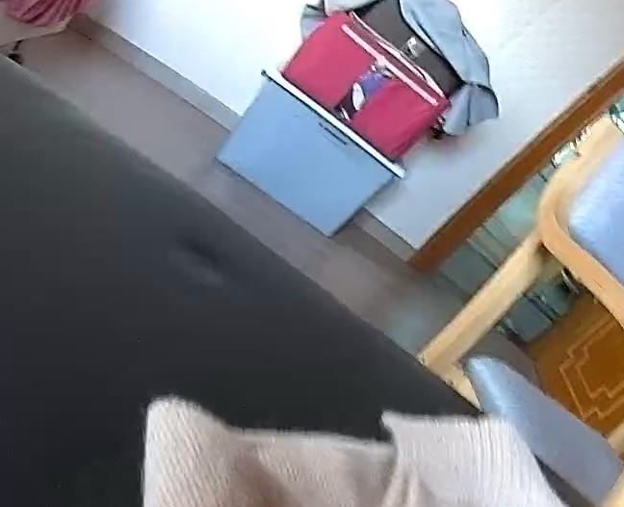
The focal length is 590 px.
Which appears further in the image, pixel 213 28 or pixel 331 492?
pixel 213 28

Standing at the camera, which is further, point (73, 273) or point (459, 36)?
point (459, 36)

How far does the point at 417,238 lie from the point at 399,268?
0.575 ft

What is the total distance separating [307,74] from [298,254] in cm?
58.8

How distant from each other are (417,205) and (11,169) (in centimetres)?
229.8

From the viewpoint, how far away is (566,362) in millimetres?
2457

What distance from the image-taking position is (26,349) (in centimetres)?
15.4

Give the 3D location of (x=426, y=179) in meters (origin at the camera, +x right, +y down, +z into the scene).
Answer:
(0.451, -0.311, 2.400)

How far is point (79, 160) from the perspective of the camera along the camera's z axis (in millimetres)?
258

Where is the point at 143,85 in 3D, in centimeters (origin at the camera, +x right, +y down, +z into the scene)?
(-64.5, -66.2, 213.0)

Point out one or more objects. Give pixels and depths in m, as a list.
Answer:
- red bag (349, 101): 1.881 m

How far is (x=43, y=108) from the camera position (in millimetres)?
275

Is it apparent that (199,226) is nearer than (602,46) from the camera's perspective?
Yes

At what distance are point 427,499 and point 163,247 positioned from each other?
14.7 cm

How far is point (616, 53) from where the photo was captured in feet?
6.945

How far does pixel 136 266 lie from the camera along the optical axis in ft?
0.731

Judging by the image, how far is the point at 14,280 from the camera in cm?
17.3

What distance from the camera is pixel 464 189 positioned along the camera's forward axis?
2.403 m
